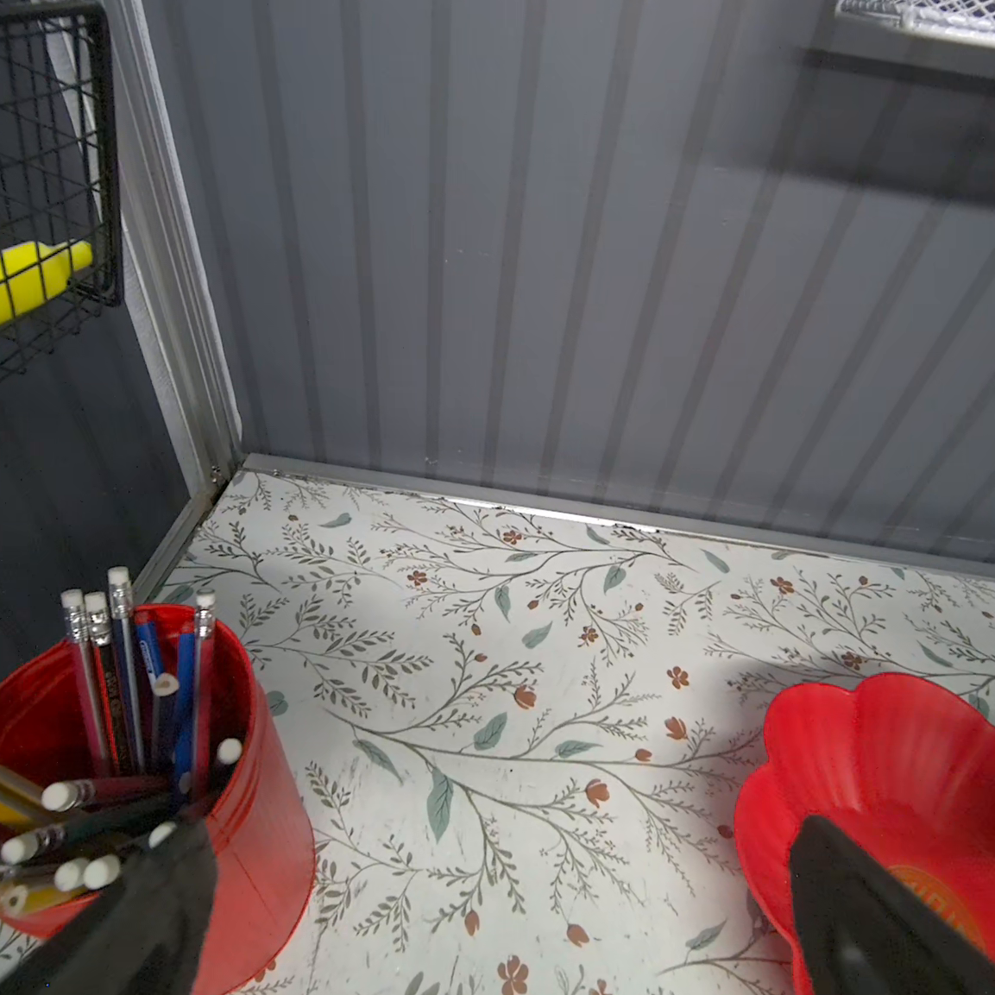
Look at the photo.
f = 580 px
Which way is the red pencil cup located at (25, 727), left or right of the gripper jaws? Left
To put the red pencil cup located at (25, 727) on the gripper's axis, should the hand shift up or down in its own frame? Down
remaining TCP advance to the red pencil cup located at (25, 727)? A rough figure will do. About 11 centimetres
